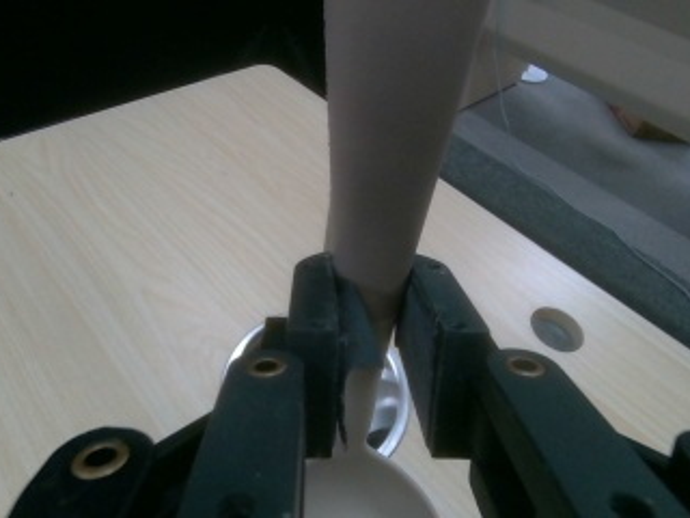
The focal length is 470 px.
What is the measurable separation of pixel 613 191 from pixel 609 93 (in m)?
0.36

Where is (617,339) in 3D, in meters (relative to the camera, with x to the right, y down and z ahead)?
(0.248, 0.074, 0.437)

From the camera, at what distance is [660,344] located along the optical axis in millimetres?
441

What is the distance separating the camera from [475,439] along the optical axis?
0.259ft

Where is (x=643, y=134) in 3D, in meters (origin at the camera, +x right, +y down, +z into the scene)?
(1.103, -0.459, 1.780)

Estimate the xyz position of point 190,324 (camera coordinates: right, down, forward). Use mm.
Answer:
(-127, 54, 379)

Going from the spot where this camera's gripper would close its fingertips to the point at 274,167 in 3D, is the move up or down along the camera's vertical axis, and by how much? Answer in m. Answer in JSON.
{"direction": "up", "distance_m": 0.112}

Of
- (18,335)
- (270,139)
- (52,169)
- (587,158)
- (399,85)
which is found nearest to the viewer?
(399,85)

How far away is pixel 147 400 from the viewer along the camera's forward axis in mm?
334

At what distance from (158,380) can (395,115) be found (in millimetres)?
336

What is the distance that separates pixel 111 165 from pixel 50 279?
15.7 cm

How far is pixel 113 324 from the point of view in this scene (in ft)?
1.21

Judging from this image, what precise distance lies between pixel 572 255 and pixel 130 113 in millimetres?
1204

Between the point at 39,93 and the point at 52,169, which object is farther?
the point at 39,93

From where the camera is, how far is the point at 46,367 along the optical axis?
1.110ft

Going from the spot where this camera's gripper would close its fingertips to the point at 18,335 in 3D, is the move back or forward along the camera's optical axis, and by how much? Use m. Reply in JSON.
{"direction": "forward", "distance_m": 0.238}

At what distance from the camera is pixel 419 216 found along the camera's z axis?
0.269 ft

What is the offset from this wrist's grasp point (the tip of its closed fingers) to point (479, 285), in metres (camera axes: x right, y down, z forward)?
(0.125, 0.017, 0.340)

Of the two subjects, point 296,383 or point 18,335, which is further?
point 18,335

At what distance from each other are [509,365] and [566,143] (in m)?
1.85

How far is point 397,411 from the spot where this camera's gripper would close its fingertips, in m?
0.27

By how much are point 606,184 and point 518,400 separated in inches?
68.77

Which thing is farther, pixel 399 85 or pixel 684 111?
pixel 684 111

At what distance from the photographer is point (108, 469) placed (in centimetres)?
5.5

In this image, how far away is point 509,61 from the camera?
176.0cm

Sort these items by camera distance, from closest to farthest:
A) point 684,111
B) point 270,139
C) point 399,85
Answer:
point 399,85 < point 270,139 < point 684,111

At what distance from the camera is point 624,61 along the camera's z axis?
4.127 ft
